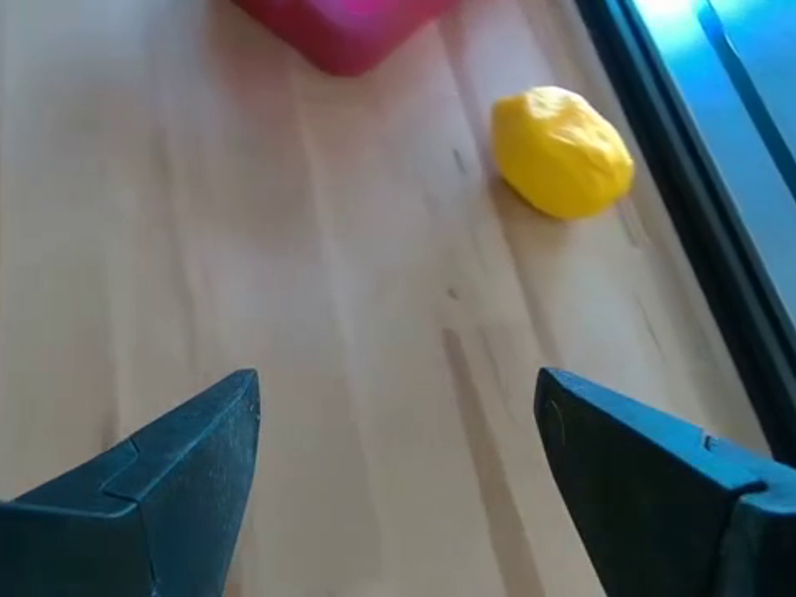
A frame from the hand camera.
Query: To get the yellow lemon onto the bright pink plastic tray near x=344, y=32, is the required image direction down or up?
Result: up
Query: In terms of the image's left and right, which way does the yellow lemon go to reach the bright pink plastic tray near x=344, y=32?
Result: left
